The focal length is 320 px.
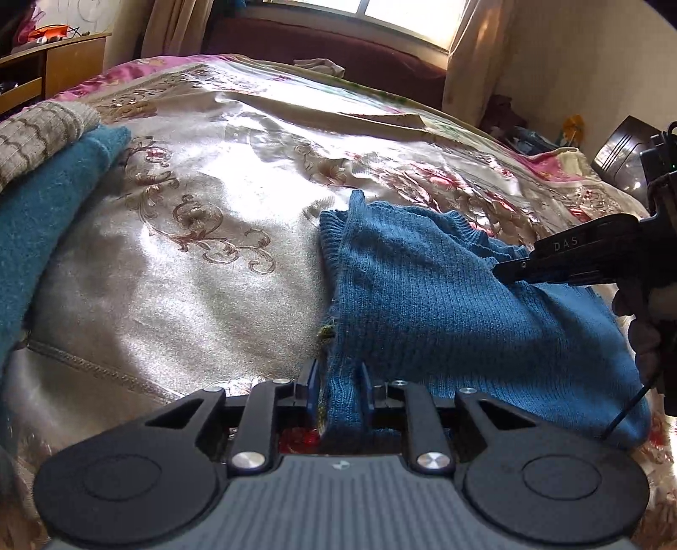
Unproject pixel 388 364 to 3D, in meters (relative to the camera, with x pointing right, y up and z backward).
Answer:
(0.025, -0.037, -0.161)

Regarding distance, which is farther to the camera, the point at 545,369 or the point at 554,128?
the point at 554,128

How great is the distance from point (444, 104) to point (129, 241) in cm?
210.3

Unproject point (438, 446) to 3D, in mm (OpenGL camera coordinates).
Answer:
(22, -35, -64)

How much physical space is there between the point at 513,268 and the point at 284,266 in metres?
0.17

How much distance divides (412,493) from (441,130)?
0.97 meters

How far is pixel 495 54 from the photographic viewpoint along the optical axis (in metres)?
1.39

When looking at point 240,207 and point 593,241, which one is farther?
point 240,207

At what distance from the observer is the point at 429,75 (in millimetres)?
1608

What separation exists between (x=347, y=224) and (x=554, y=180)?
1.02 metres

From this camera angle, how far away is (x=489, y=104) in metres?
1.60

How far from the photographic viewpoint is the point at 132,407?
10.5 centimetres

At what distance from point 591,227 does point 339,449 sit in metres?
0.19

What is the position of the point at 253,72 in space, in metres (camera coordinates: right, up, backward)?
(-0.271, 0.690, -0.778)

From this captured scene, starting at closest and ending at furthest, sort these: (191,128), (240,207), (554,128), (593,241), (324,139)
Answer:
(593,241) < (240,207) < (191,128) < (324,139) < (554,128)

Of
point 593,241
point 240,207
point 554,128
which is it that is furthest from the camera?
point 554,128

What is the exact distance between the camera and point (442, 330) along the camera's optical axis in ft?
0.58

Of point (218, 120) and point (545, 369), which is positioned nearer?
point (545, 369)

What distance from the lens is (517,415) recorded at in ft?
0.24

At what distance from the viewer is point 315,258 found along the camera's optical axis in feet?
0.72

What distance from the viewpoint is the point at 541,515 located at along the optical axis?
0.122ft

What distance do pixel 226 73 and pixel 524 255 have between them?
83.1cm

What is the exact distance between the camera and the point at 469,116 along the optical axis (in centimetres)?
165.3
